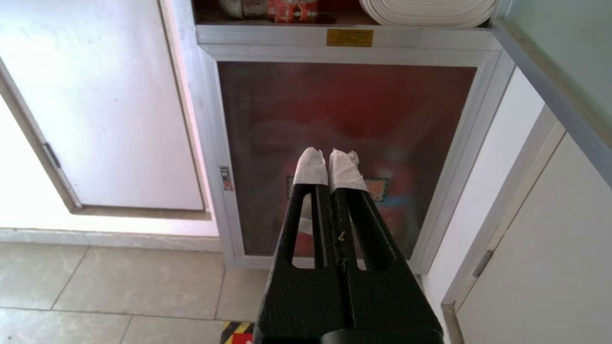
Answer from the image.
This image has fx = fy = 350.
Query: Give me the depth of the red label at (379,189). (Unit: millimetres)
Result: ~981 mm
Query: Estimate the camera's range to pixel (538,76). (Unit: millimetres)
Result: ~502 mm
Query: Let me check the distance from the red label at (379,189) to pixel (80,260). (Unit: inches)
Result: ~49 in
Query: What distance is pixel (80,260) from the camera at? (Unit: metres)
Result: ~1.41 m
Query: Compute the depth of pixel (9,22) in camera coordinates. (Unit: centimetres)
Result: ~92 cm
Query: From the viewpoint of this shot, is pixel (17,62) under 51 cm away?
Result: no
